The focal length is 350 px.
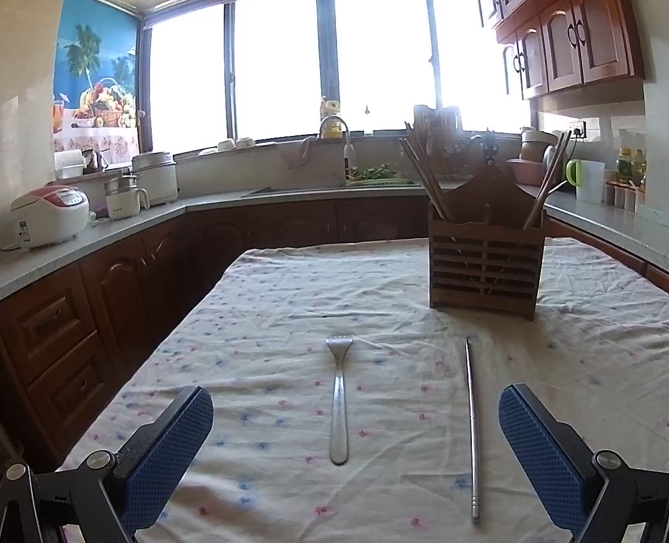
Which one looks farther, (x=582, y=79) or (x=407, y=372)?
(x=582, y=79)

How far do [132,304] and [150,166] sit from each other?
900 mm

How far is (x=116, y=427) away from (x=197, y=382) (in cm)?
9.5

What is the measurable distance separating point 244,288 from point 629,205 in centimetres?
120.9

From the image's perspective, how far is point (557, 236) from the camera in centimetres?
88.3

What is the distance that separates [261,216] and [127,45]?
5.718 feet

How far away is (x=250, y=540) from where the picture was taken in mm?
156

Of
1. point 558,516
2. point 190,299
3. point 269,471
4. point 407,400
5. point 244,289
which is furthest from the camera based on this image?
point 190,299

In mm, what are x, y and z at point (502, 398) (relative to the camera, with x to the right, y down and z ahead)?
(56, 43, 102)

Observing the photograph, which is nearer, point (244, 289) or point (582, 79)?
point (244, 289)

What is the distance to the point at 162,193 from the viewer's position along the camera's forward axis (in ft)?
5.62

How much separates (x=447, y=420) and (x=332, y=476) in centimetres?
10.1

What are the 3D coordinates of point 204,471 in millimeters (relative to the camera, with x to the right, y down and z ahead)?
(-95, 141, 208)

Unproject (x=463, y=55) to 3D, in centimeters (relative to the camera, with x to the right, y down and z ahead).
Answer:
(79.0, -137.5, 179.6)

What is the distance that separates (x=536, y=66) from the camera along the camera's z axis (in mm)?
1256

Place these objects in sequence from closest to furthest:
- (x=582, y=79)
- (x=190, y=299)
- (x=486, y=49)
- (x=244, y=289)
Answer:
(x=244, y=289) < (x=582, y=79) < (x=190, y=299) < (x=486, y=49)

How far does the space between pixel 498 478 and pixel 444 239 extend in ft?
0.95

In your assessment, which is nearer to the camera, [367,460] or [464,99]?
[367,460]

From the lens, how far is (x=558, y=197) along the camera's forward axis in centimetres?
114.5

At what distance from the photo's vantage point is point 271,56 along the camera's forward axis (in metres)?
1.93

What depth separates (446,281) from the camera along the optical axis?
425 millimetres

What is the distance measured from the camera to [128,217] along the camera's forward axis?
53.25 inches

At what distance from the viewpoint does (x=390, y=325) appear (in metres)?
0.40
